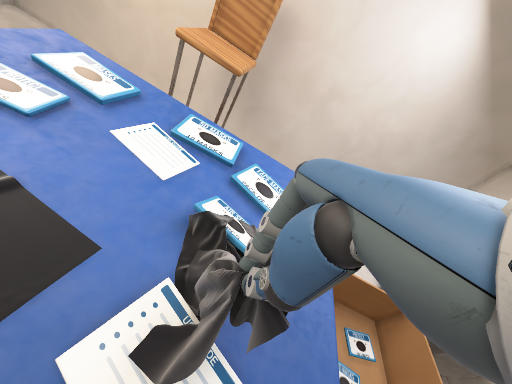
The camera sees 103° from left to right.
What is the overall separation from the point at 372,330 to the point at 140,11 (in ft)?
10.322

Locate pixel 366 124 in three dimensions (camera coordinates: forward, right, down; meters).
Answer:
(1.917, 1.032, -0.630)

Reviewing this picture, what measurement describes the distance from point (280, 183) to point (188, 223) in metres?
0.433

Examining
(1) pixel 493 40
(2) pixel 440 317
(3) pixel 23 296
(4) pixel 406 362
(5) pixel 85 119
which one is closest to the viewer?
(2) pixel 440 317

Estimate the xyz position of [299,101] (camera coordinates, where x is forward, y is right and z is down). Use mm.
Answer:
(1922, 407, -847)

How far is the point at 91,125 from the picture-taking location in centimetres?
57.4

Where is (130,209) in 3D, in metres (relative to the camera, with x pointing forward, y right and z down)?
(0.474, -0.289, 0.040)

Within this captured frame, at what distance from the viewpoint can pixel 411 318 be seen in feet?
0.250

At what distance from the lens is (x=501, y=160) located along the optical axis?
1.855m

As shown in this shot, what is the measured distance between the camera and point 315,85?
1.815m

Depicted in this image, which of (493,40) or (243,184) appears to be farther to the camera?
(493,40)

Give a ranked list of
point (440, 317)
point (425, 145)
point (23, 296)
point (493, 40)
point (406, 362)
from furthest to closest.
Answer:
point (425, 145) > point (493, 40) > point (406, 362) > point (23, 296) > point (440, 317)

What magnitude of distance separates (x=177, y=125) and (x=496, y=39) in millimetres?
2206

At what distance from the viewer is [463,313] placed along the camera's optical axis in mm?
60

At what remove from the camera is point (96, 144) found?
21.35 inches

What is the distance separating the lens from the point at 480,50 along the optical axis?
146.2cm

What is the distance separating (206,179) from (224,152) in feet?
0.499

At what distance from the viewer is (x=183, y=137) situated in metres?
0.701

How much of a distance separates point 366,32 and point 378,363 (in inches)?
90.90

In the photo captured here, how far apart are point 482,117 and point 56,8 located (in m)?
3.863

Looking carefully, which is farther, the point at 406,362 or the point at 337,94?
the point at 337,94

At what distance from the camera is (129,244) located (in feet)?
1.396

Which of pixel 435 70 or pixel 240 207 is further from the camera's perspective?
pixel 435 70
